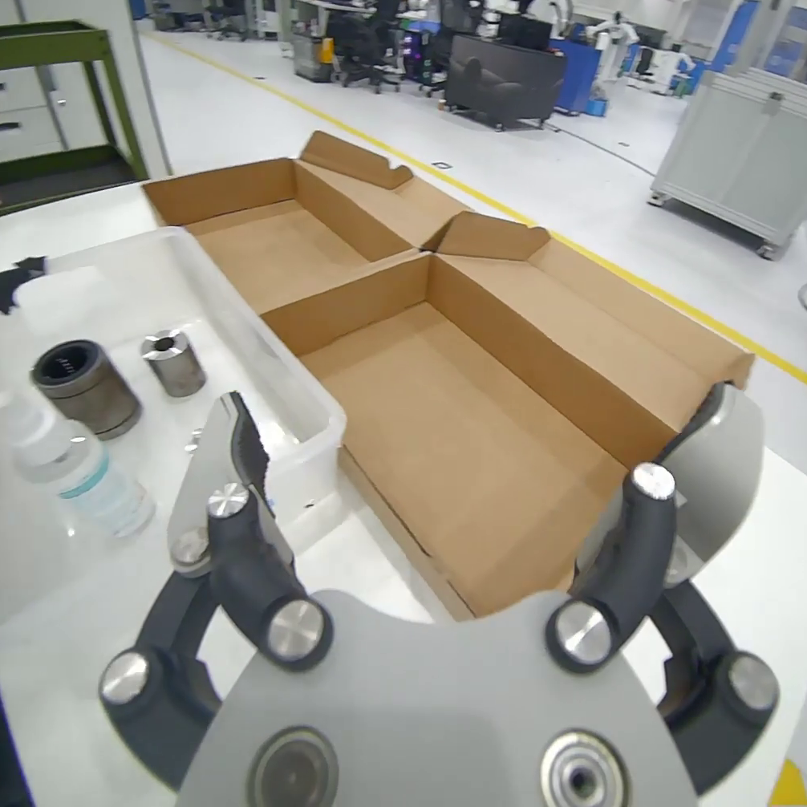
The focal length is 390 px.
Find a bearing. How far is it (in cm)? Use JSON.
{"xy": [86, 389], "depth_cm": 28.1}
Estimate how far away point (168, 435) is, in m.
0.331
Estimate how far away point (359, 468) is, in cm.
30.5
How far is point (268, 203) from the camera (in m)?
0.604
